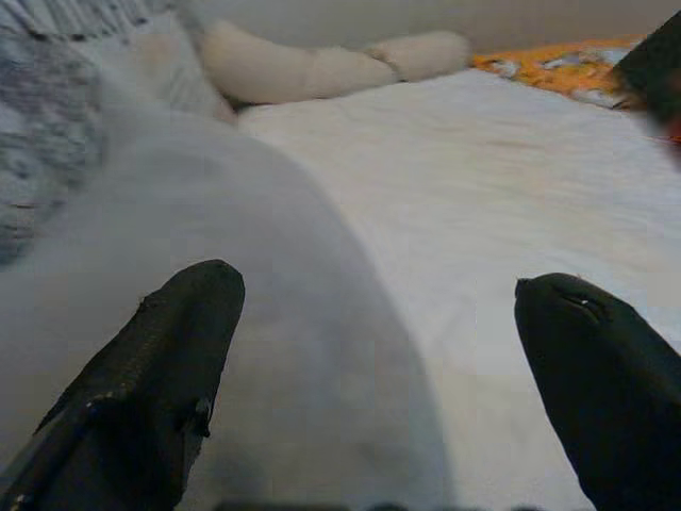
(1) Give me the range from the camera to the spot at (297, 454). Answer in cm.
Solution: 17.3 cm
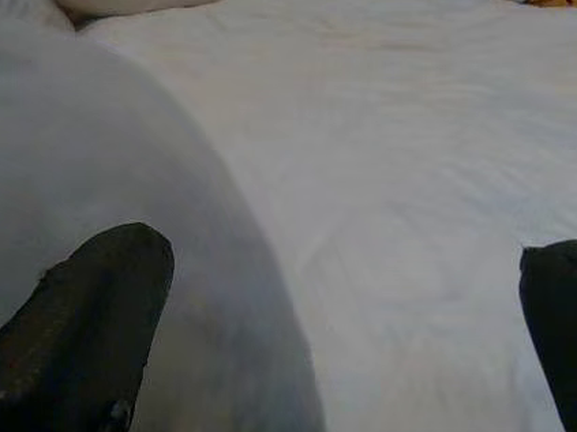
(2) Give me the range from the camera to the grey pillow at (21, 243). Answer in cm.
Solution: 20.2 cm
